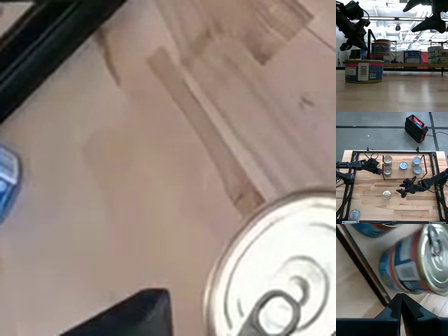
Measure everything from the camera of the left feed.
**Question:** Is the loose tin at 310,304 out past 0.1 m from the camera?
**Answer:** Yes

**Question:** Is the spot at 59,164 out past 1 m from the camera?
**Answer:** No

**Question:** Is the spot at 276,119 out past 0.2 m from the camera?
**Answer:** Yes

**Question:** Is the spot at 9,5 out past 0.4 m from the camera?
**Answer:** Yes

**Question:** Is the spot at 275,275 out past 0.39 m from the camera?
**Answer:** No

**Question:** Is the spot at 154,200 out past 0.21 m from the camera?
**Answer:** Yes

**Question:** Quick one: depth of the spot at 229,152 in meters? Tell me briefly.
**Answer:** Roughly 0.390 m.

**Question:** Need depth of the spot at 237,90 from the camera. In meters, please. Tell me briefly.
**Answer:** Roughly 0.412 m from the viewpoint.

